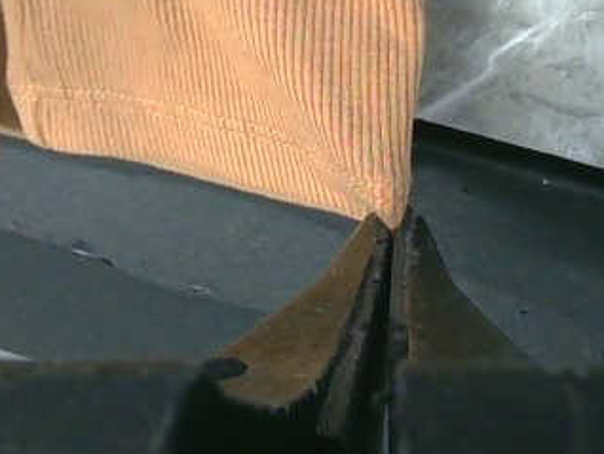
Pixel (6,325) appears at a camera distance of 0.257 m.
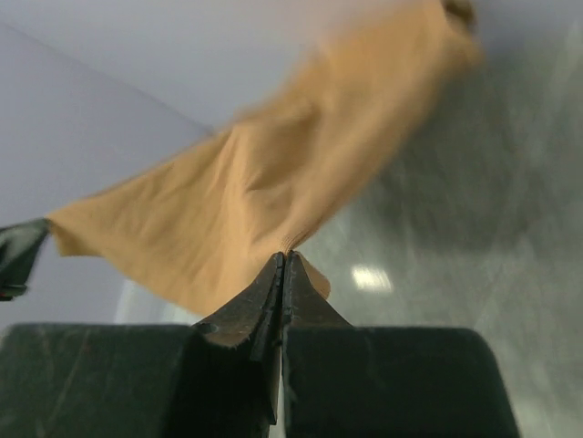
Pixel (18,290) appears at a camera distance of 0.384 m.
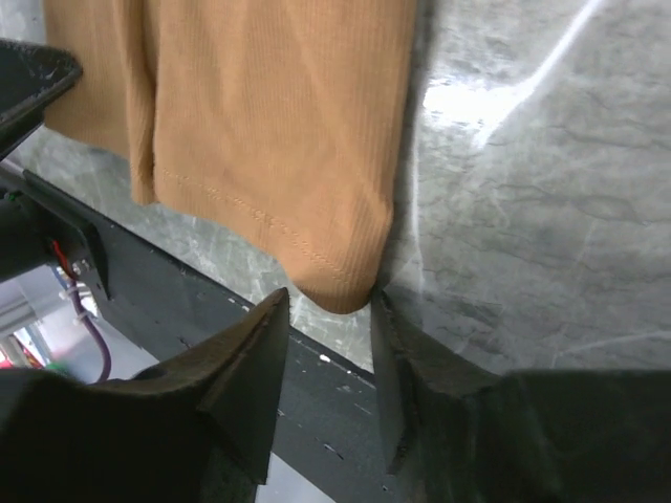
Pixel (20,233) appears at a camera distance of 0.323 m.
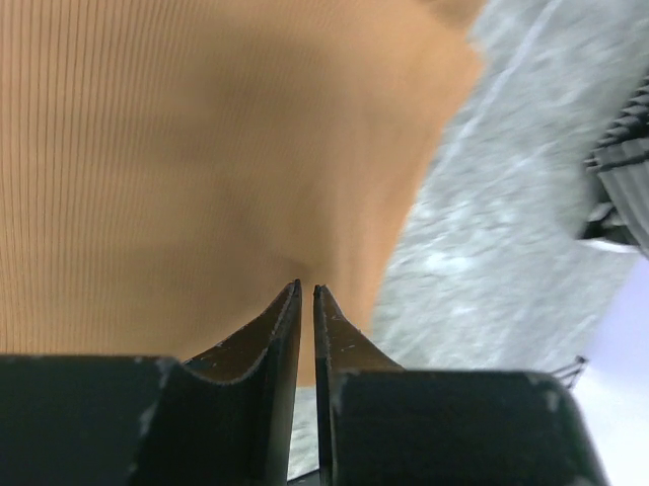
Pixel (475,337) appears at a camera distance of 0.341 m.
